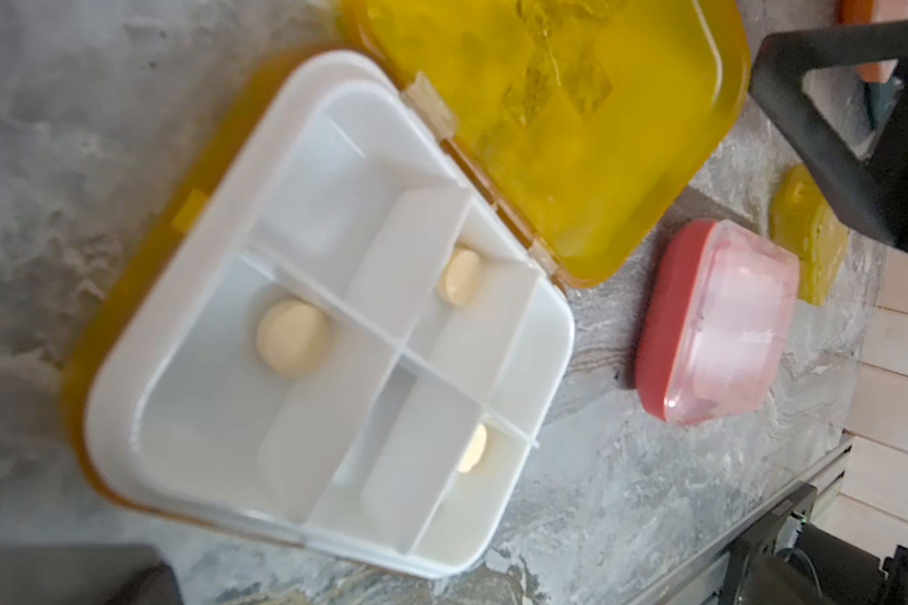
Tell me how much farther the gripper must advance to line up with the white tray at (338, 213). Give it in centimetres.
3.0cm
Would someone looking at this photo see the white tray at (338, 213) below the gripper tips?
no
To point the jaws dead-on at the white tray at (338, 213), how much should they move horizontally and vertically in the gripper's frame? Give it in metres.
0.021m to the left, then 0.049m up
